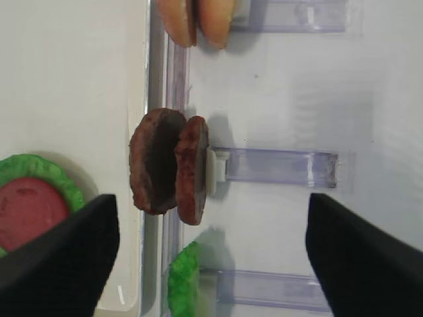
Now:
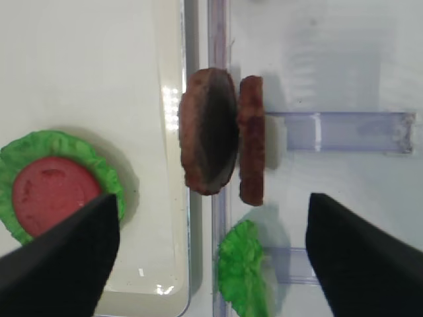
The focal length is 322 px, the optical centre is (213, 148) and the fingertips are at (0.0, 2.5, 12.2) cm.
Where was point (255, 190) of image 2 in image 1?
[188, 210]
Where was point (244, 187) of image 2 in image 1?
[179, 206]
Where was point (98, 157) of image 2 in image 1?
[67, 179]
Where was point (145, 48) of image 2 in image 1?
[117, 89]
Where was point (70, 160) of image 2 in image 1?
[43, 181]
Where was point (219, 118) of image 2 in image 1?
[168, 150]
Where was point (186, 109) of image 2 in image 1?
[136, 140]
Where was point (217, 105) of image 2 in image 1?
[165, 139]
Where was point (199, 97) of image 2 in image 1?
[148, 131]
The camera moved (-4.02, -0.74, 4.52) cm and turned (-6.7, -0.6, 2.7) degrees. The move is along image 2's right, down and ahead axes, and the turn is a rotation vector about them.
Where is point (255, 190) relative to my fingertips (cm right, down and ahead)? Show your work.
In image 1: (188, 210)
Lens distortion: small
With the camera's turn undone = (188, 210) rotated by (6.7, 0.6, -2.7) degrees = (194, 173)
Parallax in x = 194 - 255 = -61 px
Pixels from centre = 194 - 213 = -19 px
Depth = (focal length × move right - pixels from centre × move ahead) / parallax = (322 × (-4.02) - (-19) × 4.52) / (-61) = (-1294.44 - (-85.88)) / (-61) = -1208.56 / (-61) = 19.8 cm
Right of the camera = (x - centre x) × depth / focal length = (255 - 213) × 19.8 / 322 = 2.6 cm
Down from the camera = (y - centre y) × depth / focal length = (190 - 148) × 19.8 / 322 = 2.6 cm
Offset = (right, down, depth) - fingertips = (2.6, 2.6, 19.8) - (0.0, 2.5, 12.2) = (2.6, 0.1, 7.6) cm
Would the fingertips close on that exact spot? no
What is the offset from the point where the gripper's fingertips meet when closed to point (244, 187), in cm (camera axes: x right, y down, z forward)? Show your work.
In image 1: (179, 206)
Lens distortion: small
With the camera's turn undone = (179, 206) rotated by (6.7, 0.6, -2.7) degrees = (185, 169)
Parallax in x = 185 - 244 = -59 px
Pixels from centre = 185 - 213 = -28 px
Depth = (focal length × move right - pixels from centre × move ahead) / parallax = (322 × (-4.02) - (-28) × 4.52) / (-59) = (-1294.44 - (-126.56)) / (-59) = -1167.88 / (-59) = 19.8 cm
Right of the camera = (x - centre x) × depth / focal length = (244 - 213) × 19.8 / 322 = 1.9 cm
Down from the camera = (y - centre y) × depth / focal length = (187 - 148) × 19.8 / 322 = 2.4 cm
Offset = (right, down, depth) - fingertips = (1.9, 2.4, 19.8) - (0.0, 2.5, 12.2) = (1.9, -0.1, 7.6) cm
Would the fingertips close on that exact spot? no
